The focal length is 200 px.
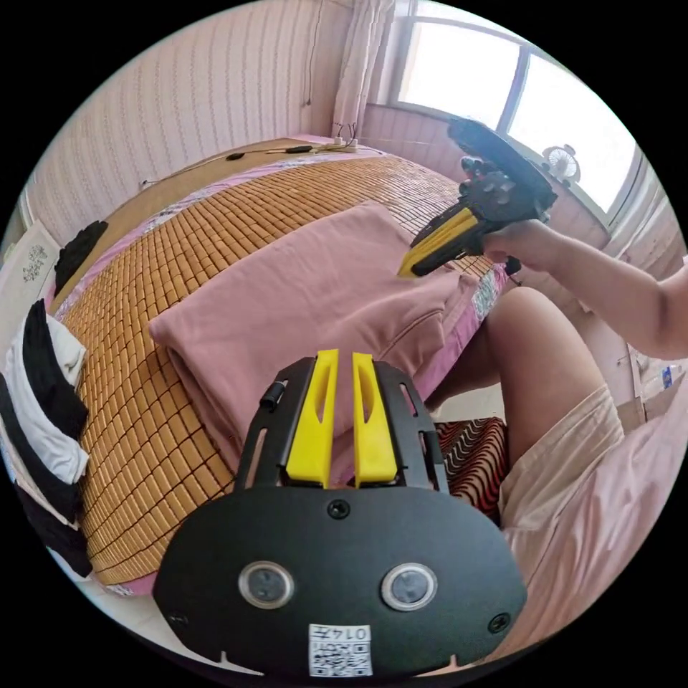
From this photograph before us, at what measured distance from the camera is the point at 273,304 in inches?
10.29

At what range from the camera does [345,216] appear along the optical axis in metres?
0.336

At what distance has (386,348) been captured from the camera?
254 mm

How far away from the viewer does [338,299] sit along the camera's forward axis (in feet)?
0.944

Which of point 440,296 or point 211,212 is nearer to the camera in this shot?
point 440,296

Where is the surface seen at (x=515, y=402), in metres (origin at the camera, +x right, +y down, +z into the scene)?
(0.272, 0.084, 0.251)

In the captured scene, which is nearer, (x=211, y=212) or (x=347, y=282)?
(x=347, y=282)

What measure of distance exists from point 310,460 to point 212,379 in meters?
0.197

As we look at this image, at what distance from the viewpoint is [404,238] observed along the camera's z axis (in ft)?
1.120

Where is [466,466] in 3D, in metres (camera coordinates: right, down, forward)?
(0.180, 0.175, 0.244)

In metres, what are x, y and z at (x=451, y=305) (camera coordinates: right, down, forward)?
(0.186, -0.080, 0.326)

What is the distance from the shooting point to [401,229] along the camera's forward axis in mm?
344

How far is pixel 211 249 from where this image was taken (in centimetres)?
36.3

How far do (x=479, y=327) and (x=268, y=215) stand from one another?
582mm

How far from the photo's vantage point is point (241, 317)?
0.241 m

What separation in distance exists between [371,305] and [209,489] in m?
0.324

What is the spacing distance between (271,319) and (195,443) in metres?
0.195

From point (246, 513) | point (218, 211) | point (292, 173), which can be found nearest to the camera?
point (246, 513)

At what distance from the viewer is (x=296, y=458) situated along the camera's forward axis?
0.064 metres

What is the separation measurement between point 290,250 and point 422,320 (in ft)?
0.741

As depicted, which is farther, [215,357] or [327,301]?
[327,301]

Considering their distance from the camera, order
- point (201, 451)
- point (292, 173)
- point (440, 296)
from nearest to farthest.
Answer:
point (201, 451) → point (440, 296) → point (292, 173)

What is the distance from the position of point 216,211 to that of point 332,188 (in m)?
0.373
